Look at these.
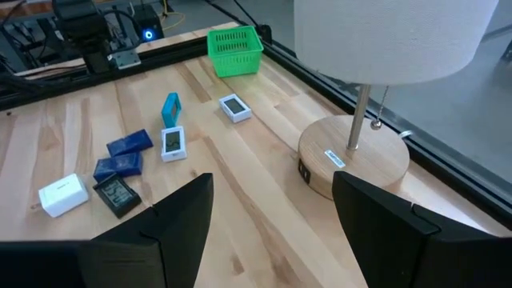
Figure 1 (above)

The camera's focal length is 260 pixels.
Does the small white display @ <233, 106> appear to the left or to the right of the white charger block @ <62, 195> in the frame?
Right.
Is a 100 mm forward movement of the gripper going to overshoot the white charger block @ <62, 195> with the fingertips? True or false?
False.
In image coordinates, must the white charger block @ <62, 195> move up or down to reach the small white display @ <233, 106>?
Up.
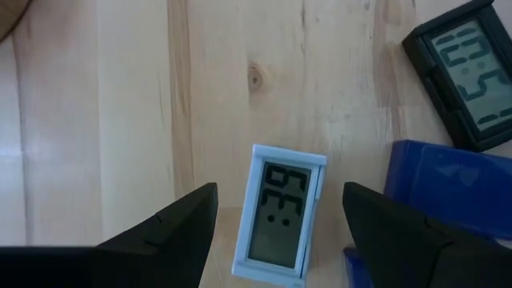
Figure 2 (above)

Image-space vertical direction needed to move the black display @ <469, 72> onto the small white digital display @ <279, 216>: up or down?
Down.
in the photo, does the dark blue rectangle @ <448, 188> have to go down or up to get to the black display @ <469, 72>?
Up.
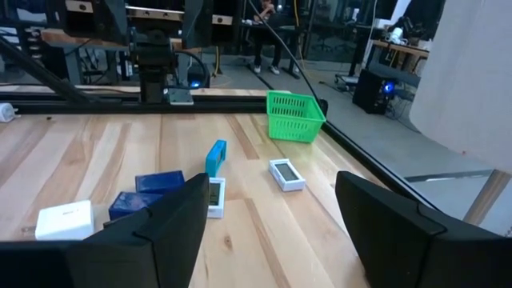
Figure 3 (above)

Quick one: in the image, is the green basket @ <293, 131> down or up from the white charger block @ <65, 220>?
Up.
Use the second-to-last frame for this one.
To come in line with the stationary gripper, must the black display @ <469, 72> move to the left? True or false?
True.
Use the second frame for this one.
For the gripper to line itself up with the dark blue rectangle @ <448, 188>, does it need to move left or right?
Right.
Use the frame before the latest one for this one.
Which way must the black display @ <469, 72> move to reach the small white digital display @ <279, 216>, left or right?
Left.
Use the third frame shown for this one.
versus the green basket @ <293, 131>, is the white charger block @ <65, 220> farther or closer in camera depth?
Closer.
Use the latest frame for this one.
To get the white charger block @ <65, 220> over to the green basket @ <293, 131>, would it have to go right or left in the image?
Right.
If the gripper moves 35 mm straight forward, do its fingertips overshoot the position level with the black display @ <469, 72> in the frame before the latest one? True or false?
True.
